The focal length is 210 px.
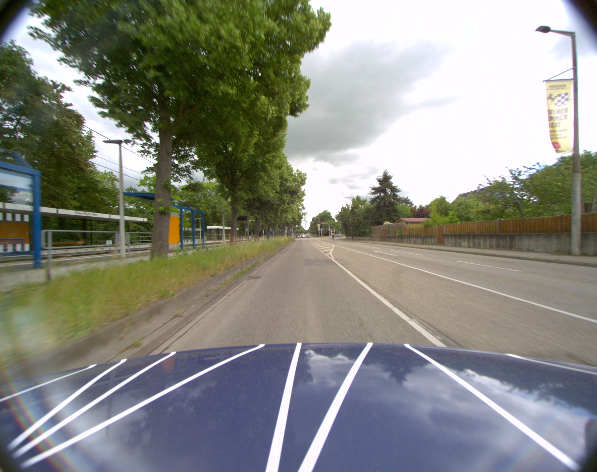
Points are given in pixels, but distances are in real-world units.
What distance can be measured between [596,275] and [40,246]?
634 inches

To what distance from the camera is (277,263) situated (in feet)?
41.6

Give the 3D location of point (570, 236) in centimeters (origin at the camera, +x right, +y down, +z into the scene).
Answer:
(1377, -9, 1064)

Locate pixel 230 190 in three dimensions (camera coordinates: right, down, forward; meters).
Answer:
(-4.48, -3.13, 13.63)

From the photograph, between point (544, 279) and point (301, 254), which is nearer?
point (544, 279)

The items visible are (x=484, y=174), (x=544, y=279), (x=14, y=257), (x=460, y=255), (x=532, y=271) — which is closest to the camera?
(x=14, y=257)

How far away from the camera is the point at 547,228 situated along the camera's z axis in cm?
1189

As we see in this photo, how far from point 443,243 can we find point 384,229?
15099mm

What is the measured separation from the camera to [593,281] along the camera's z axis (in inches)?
246

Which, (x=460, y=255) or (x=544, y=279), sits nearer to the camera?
(x=544, y=279)

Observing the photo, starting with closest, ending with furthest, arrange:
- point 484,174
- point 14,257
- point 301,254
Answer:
point 14,257 → point 301,254 → point 484,174

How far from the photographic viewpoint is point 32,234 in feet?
15.6

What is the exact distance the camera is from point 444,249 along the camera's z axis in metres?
16.1

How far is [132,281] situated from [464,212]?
3312 cm

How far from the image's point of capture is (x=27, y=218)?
4.71m

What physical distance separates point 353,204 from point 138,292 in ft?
161

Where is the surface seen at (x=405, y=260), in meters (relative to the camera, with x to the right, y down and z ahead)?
(6.05, 1.25, 12.04)

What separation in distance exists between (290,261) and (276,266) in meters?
2.03

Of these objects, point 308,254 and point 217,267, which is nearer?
point 217,267

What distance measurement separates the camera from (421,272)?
8548mm

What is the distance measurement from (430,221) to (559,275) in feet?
55.7

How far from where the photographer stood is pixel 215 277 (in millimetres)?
6503

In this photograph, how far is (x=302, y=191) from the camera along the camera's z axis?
2456 cm
